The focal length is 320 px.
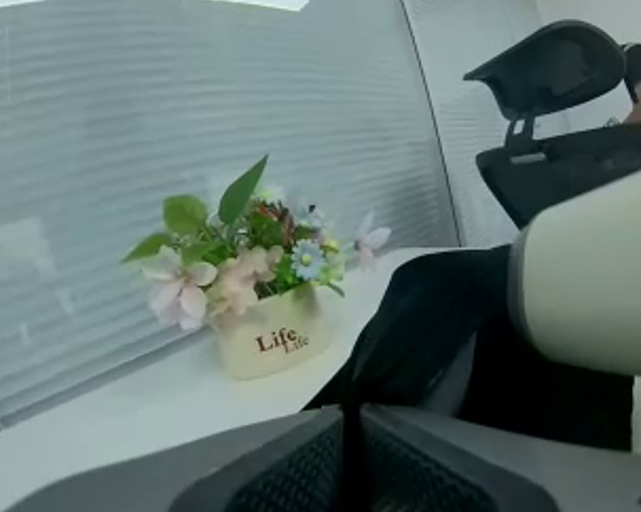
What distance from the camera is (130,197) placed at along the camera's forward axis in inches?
16.51

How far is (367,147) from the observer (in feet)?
2.29

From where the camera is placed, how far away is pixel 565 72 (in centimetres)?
43.8

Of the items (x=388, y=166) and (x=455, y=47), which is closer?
(x=388, y=166)

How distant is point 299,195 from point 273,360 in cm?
17.3

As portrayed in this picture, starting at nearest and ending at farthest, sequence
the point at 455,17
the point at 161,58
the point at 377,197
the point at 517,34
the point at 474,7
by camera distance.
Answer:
1. the point at 161,58
2. the point at 377,197
3. the point at 455,17
4. the point at 474,7
5. the point at 517,34

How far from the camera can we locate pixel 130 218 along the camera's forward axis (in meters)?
0.42

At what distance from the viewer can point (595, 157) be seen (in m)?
0.42

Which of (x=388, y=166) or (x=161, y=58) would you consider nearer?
(x=161, y=58)

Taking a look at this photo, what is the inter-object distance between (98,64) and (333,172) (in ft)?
1.50

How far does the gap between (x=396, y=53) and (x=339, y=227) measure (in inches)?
21.02

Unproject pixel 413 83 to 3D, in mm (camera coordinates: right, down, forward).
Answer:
(258, -486, 801)

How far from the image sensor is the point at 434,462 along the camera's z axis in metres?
0.07

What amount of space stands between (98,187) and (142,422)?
311mm

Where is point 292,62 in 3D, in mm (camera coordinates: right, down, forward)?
(-59, -387, 575)

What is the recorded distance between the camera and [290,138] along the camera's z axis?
0.58 m

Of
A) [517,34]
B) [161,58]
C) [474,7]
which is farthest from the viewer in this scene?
[517,34]

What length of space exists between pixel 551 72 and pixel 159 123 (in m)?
0.69

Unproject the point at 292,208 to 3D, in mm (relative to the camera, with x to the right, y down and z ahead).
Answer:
(-28, -48, 317)

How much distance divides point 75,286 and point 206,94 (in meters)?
0.35

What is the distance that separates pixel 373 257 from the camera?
1.153 feet

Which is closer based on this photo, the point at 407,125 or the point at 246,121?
the point at 246,121

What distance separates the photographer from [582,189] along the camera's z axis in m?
0.48
